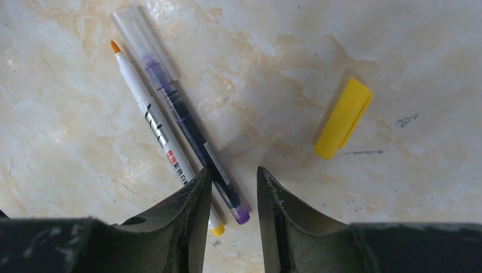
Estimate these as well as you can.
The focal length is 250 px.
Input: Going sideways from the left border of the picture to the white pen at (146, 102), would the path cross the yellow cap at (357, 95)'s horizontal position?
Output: No.
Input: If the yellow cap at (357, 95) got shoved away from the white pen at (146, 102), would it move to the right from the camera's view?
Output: Yes.
